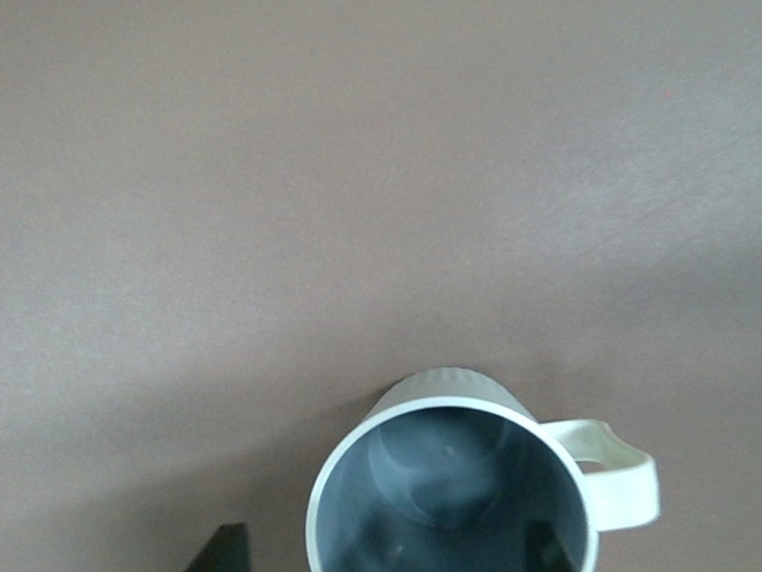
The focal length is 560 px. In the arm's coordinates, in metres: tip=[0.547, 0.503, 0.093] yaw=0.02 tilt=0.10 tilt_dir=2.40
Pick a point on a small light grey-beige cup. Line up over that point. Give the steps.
Small light grey-beige cup: pixel (448, 543)
Where the gripper would land: (410, 465)
Offset right in the picture ≈ 0.016 m
Offset up in the picture ≈ -0.025 m
Picture right, in the arm's axes = (cos(yaw), sin(yaw)) = (cos(0.02), sin(0.02)) = (1.000, 0.020)
Picture up, in the arm's axes = (-sin(yaw), cos(yaw)) = (-0.020, 1.000)
Move = offset right · picture right + offset up · picture up = 0.016 · (1.000, 0.020) + (-0.025) · (-0.020, 1.000) = (0.017, -0.025) m
Goal = tip + move = (0.547, 0.503) + (0.017, -0.025) = (0.564, 0.478) m
Length of the move = √(0.017² + (-0.025)²) = 0.030 m
Lined up to begin with (within 0.02 m)? 0.030 ≥ 0.02, so no
